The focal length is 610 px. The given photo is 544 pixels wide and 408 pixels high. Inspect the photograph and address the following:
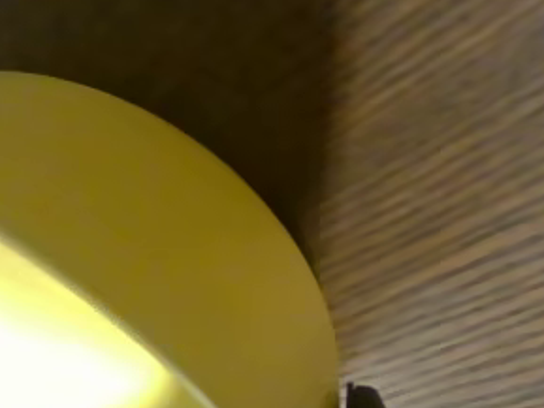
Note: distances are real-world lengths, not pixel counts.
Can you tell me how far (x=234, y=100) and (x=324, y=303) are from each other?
3.6 cm

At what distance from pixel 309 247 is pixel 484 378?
39mm

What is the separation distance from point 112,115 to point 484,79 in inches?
1.95

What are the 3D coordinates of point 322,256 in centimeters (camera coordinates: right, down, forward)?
(0.9, 0.9, 10.4)

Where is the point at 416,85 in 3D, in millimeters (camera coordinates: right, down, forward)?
(20, -16, 84)

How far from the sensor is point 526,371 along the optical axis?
102 millimetres

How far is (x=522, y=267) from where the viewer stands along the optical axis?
0.304 feet

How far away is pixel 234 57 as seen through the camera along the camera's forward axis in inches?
3.55

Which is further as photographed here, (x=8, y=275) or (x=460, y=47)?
(x=8, y=275)

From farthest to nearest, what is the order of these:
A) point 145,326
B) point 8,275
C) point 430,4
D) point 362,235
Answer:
point 8,275
point 362,235
point 430,4
point 145,326

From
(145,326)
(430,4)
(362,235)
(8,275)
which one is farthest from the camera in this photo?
(8,275)

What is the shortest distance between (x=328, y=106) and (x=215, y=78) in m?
0.018

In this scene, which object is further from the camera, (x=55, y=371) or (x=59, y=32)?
(x=55, y=371)

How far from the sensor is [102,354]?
0.123 m

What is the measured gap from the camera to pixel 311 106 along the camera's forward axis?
3.55 inches

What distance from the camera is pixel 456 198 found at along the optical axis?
0.090 m

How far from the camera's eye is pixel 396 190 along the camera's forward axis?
3.66 inches

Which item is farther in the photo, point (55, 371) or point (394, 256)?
point (55, 371)

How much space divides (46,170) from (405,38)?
0.048 metres

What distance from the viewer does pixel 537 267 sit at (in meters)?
0.092

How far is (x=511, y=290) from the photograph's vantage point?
0.313ft

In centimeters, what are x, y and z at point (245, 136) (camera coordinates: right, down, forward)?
(-0.4, -1.1, 9.6)
